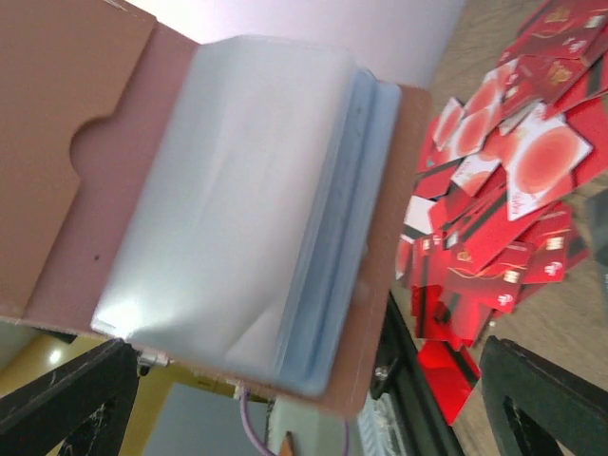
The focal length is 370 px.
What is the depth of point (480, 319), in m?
0.30
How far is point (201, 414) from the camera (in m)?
3.19
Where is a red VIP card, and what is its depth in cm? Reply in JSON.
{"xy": [547, 233], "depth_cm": 26.0}
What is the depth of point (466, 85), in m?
0.47
